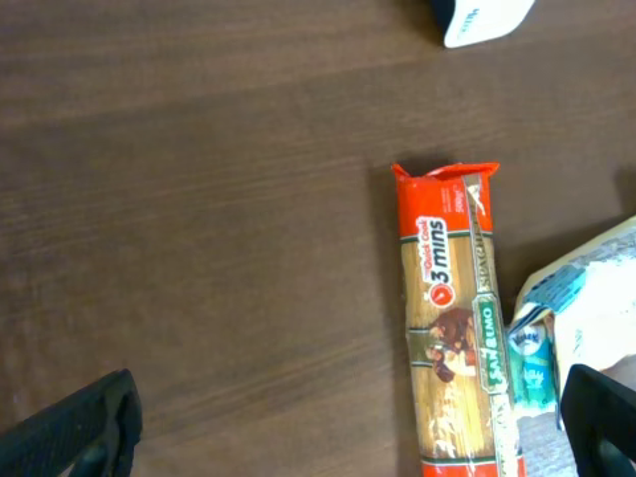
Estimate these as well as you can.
In the real scene, the surface at (x=195, y=82) and the surface at (x=577, y=204) are separated by thirty-nine centimetres, point to point.
Between the surface at (x=110, y=382) and the surface at (x=195, y=82), the one more in the foreground is the surface at (x=110, y=382).
The surface at (x=577, y=204) is farther from the camera than the surface at (x=58, y=280) by six centimetres.
The surface at (x=68, y=239) sits thirty-six centimetres from the camera.
Measured point to point, the surface at (x=110, y=382) and the surface at (x=77, y=208) are thirty-two centimetres apart.
The surface at (x=444, y=236) sits thirty-five centimetres from the camera.
The distance from the camera to the surface at (x=77, y=208) is thirty-seven centimetres.
The 3D distance between the surface at (x=444, y=236) and the surface at (x=58, y=280) comes to thirty-one centimetres.
